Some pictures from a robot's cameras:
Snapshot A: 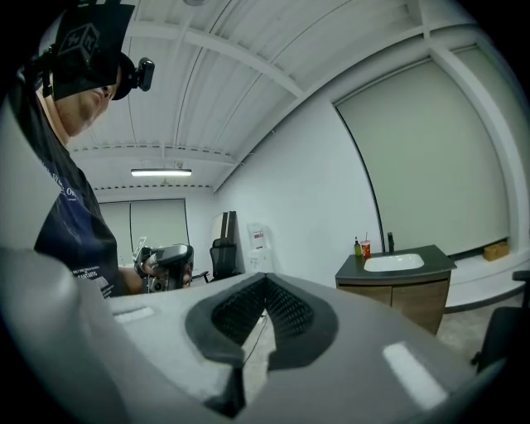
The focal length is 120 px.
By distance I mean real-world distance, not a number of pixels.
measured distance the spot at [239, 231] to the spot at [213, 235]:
0.72 metres
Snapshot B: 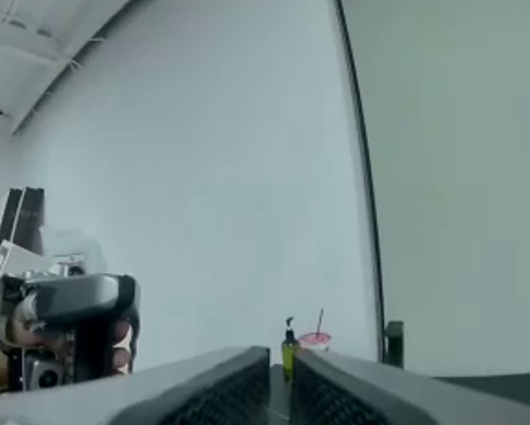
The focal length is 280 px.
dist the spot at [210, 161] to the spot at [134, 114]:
0.65 metres
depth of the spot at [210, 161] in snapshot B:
1.07 metres
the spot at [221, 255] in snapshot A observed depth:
1.97 metres
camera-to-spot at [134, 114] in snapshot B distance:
1.36 metres
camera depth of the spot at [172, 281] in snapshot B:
1.19 metres
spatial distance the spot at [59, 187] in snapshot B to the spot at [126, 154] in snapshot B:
0.97 metres
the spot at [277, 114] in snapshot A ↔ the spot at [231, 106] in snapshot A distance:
0.61 metres
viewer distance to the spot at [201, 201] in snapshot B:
1.10 metres
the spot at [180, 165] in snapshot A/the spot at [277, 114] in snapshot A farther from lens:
the spot at [180, 165] in snapshot A
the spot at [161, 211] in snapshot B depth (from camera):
1.23 metres
